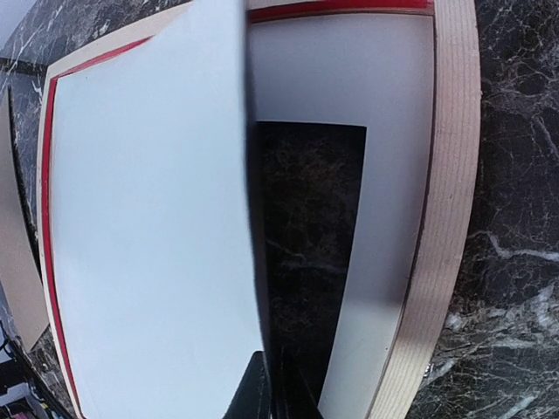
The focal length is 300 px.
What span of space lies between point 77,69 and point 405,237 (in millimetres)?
267

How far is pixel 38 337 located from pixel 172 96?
1.484 feet

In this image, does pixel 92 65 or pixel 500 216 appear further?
pixel 92 65

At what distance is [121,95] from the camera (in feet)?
0.58

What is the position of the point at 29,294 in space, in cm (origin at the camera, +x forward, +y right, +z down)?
(33.0, -35.8, 12.5)

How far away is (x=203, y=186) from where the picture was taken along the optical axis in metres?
0.15

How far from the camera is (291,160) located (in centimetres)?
13.3

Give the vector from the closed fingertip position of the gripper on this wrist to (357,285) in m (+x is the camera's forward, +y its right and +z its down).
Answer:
(0.031, 0.037, -0.019)

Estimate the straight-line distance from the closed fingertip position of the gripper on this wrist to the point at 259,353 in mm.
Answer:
11

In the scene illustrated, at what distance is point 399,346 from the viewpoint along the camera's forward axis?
0.341 ft

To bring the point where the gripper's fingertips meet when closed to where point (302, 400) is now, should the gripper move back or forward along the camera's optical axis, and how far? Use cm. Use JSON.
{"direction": "back", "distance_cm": 3.0}

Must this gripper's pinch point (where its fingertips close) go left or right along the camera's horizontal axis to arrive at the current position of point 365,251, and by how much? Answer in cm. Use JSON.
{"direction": "right", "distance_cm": 3.9}

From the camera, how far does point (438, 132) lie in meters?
0.09

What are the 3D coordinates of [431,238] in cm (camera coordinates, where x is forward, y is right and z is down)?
(9.4, 5.6, 1.0)

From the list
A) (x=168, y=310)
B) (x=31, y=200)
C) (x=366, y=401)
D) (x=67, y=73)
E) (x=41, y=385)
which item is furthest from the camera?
(x=41, y=385)

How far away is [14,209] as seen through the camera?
32.6 cm

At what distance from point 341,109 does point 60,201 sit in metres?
0.25

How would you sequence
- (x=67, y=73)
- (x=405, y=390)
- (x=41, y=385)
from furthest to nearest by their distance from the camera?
(x=41, y=385), (x=67, y=73), (x=405, y=390)

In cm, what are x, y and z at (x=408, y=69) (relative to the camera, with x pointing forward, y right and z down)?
(10.4, 5.6, -5.7)

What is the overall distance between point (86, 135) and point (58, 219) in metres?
0.09

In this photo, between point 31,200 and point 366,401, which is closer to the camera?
point 366,401

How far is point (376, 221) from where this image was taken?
4.66 inches

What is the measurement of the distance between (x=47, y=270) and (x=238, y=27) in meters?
0.29

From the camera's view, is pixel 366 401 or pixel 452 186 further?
pixel 366 401

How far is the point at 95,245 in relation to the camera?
0.21 m

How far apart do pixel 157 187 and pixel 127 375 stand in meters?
0.18

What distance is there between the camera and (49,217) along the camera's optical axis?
0.24 m
